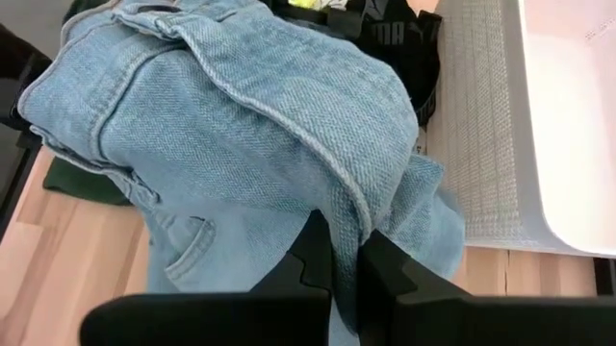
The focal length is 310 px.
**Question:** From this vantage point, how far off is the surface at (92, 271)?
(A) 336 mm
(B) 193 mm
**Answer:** A

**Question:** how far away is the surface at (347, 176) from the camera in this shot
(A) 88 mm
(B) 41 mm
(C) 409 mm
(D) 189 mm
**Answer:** A

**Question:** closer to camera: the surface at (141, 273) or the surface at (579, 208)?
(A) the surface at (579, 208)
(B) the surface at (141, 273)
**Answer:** B

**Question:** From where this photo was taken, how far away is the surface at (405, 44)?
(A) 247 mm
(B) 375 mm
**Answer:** B

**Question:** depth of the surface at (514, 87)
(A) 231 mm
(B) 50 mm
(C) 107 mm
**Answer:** A

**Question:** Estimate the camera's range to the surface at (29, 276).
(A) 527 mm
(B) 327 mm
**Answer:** B

